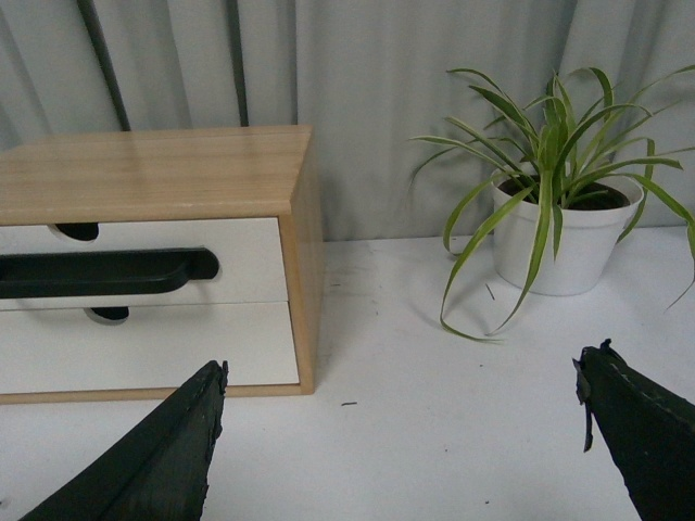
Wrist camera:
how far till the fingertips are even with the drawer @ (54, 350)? 0.230 metres
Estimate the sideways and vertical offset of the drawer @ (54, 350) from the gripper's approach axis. Left 0.282 metres; down 0.199 metres
